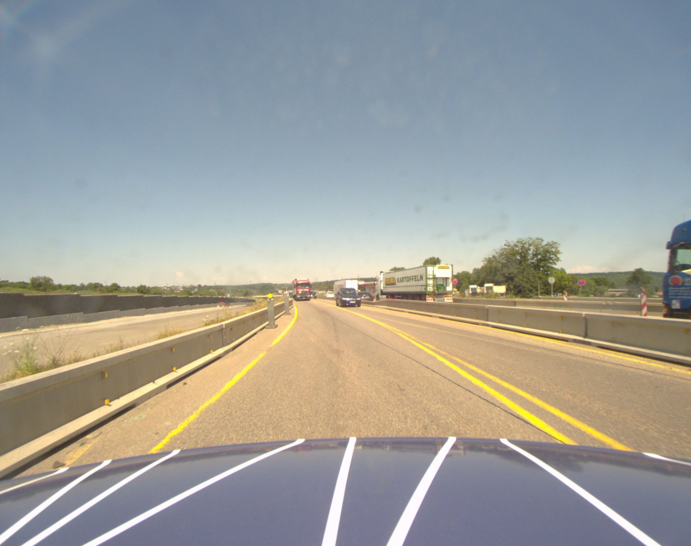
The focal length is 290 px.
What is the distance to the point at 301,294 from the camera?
2010 inches

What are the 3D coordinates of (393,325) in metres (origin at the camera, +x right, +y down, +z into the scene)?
(2.10, 2.29, 12.46)

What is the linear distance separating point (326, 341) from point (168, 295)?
8552cm

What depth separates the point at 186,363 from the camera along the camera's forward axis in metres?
5.82

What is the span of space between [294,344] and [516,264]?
72896 mm

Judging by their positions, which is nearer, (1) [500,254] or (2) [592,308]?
(2) [592,308]

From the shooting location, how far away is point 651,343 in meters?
5.42

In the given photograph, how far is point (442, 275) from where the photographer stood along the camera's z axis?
76.2ft

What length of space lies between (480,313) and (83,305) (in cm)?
6019

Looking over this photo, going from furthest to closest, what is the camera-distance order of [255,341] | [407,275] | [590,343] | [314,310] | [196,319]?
[196,319]
[407,275]
[314,310]
[255,341]
[590,343]

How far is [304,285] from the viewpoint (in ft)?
175

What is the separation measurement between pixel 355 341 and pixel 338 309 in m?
14.4

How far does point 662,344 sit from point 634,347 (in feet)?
1.65

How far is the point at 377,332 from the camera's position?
1094 cm

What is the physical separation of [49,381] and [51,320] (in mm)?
49613

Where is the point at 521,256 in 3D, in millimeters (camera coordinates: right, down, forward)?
(41420, -3874, 68273)

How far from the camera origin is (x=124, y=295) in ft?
196

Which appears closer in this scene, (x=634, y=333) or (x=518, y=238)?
(x=634, y=333)

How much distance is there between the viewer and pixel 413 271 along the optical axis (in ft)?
88.2

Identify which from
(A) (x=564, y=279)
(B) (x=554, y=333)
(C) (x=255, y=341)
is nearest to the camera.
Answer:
(B) (x=554, y=333)

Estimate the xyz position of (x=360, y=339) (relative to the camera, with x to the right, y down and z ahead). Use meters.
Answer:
(0.50, 2.17, 9.41)

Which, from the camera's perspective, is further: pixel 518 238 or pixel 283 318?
pixel 518 238

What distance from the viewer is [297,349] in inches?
332
